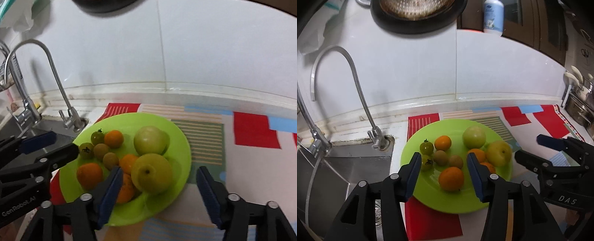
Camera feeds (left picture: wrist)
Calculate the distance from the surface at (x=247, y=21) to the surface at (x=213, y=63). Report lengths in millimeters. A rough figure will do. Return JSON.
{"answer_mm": 116}

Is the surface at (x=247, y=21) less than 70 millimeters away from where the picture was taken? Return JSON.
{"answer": false}

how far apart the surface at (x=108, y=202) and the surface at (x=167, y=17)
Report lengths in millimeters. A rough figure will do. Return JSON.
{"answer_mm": 290}

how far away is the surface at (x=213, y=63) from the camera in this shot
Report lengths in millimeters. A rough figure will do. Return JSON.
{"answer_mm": 251}

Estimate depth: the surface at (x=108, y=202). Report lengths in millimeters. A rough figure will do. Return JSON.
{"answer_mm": 79}

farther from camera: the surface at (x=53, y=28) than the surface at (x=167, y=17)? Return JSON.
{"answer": true}

